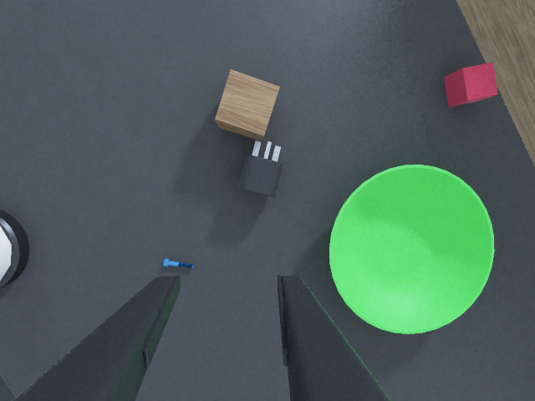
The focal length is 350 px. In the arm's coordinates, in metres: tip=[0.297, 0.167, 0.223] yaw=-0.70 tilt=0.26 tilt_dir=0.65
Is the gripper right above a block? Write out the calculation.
Block: pixel (471, 84)
Spot straight below the gripper: (237, 207)
Gap right in the image ≈ 0.244 m
Gap up in the image ≈ 0.132 m
Image right, in the arm's axes = (cos(yaw), sin(yaw)) = (cos(-0.70), sin(-0.70)) = (0.765, -0.644)
Image up, in the arm's axes = (-sin(yaw), cos(yaw)) = (0.644, 0.765)
Move = gap right × image right + gap up × image up = 0.244 × (0.765, -0.644) + 0.132 × (0.644, 0.765) = (0.272, -0.056) m
Target = tip + move = (0.297, 0.167) + (0.272, -0.056) = (0.569, 0.111) m
Length of the move = √(0.272² + (-0.056)²) = 0.278 m
Lined up (within 0.02 m)? 0.278 ≥ 0.02, so no
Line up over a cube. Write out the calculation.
Cube: pixel (246, 105)
Spot straight below the gripper: (237, 207)
Gap right in the image ≈ 0.009 m
Gap up in the image ≈ 0.101 m
Image right, in the arm's axes = (cos(yaw), sin(yaw)) = (cos(-0.70), sin(-0.70)) = (0.765, -0.644)
Image up, in the arm's axes = (-sin(yaw), cos(yaw)) = (0.644, 0.765)
Move = gap right × image right + gap up × image up = 0.009 × (0.765, -0.644) + 0.101 × (0.644, 0.765) = (0.072, 0.071) m
Target = tip + move = (0.297, 0.167) + (0.072, 0.071) = (0.369, 0.238) m
Length of the move = √(0.072² + 0.071²) = 0.101 m
Lined up before the move (within 0.02 m)? 0.101 ≥ 0.02, so no
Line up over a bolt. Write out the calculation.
Bolt: pixel (176, 264)
Spot straight below the gripper: (237, 207)
Gap right in the image ≈ -0.066 m
Gap up in the image ≈ -0.062 m
Image right, in the arm's axes = (cos(yaw), sin(yaw)) = (cos(-0.70), sin(-0.70)) = (0.765, -0.644)
Image up, in the arm's axes = (-sin(yaw), cos(yaw)) = (0.644, 0.765)
Move = gap right × image right + gap up × image up = -0.066 × (0.765, -0.644) + (-0.062) × (0.644, 0.765) = (-0.090, -0.005) m
Target = tip + move = (0.297, 0.167) + (-0.090, -0.005) = (0.207, 0.162) m
Length of the move = √((-0.090)² + (-0.005)²) = 0.090 m
Lined up before the move (within 0.02 m)? 0.090 ≥ 0.02, so no
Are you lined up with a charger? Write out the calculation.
Charger: pixel (262, 171)
Spot straight below the gripper: (237, 207)
Gap right in the image ≈ 0.025 m
Gap up in the image ≈ 0.039 m
Image right, in the arm's axes = (cos(yaw), sin(yaw)) = (cos(-0.70), sin(-0.70)) = (0.765, -0.644)
Image up, in the arm's axes = (-sin(yaw), cos(yaw)) = (0.644, 0.765)
Move = gap right × image right + gap up × image up = 0.025 × (0.765, -0.644) + 0.039 × (0.644, 0.765) = (0.044, 0.014) m
Target = tip + move = (0.297, 0.167) + (0.044, 0.014) = (0.341, 0.181) m
Length of the move = √(0.044² + 0.014²) = 0.046 m
Lined up (within 0.02 m)? 0.046 ≥ 0.02, so no
